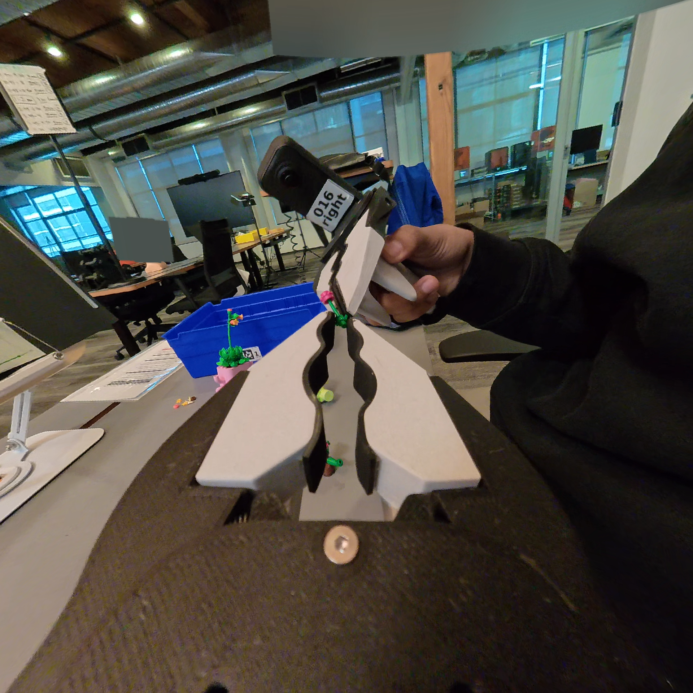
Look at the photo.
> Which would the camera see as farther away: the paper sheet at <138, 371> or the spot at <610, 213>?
The paper sheet at <138, 371>
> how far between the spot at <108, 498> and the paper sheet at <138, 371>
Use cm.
About 40.1 centimetres
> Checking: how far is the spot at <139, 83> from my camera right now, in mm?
About 3947 millimetres
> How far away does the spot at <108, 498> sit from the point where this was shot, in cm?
About 34.1 centimetres
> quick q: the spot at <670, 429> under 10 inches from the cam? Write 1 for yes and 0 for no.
1
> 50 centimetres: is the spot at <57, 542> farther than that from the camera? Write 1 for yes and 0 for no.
0
